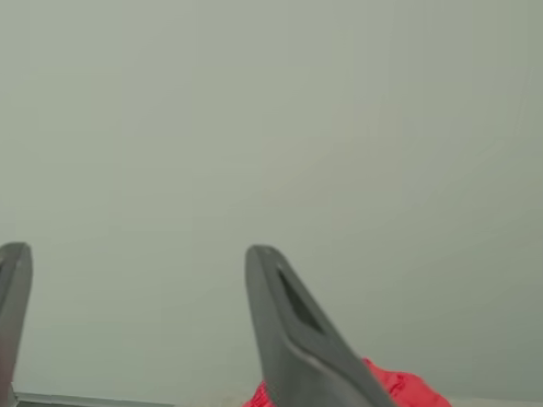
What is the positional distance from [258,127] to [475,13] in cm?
25.0

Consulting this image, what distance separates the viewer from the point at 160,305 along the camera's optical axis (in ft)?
2.64

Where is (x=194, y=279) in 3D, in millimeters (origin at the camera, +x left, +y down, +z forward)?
(110, 111, 781)

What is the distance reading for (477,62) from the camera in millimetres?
654

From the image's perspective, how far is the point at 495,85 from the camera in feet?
2.18

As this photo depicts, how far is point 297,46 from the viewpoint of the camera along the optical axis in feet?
2.15

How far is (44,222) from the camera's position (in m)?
0.76

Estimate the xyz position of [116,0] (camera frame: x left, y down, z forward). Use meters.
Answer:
(0.186, -0.251, 0.641)

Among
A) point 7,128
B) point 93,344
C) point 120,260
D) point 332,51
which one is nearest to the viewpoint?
point 332,51

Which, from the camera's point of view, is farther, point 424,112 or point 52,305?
point 52,305

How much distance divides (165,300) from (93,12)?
0.42 m

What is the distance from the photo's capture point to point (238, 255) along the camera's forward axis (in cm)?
75.7

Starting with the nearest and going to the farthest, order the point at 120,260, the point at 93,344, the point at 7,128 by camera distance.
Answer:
the point at 7,128 < the point at 120,260 < the point at 93,344

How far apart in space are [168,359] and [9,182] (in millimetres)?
378

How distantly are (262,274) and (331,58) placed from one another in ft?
1.93

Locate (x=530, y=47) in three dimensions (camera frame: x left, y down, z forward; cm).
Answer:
(-26.0, -16.1, 64.7)

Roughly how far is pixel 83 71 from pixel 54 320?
1.374 ft

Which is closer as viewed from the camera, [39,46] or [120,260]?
[39,46]

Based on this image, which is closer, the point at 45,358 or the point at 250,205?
the point at 250,205

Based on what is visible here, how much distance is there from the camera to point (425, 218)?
0.72m

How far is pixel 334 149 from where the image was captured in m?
0.70

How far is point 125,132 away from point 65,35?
0.15m

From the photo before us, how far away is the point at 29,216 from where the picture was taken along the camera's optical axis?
76.1 centimetres
